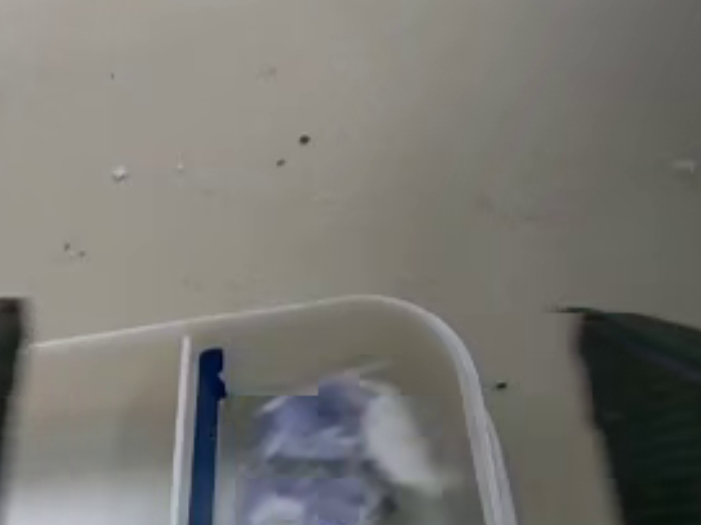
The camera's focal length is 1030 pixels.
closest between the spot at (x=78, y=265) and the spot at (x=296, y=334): spot at (x=296, y=334)
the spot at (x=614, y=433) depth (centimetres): 10
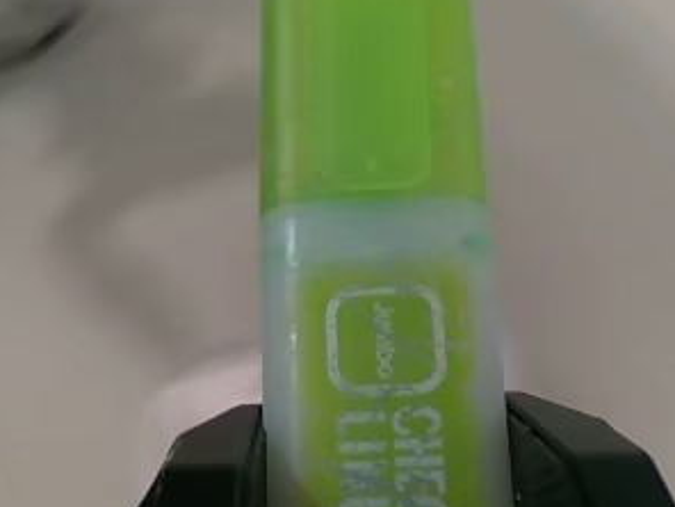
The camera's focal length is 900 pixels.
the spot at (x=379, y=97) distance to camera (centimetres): 10
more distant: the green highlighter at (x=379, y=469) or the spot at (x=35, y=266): spot at (x=35, y=266)
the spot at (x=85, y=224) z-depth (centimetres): 32
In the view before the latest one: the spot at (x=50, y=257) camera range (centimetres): 17
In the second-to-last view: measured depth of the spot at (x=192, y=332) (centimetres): 14
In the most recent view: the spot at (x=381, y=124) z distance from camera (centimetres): 10
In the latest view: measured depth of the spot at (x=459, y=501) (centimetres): 8
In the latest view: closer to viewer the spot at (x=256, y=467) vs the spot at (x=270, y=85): spot at (x=256, y=467)
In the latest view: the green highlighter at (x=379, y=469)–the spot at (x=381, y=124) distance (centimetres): 4
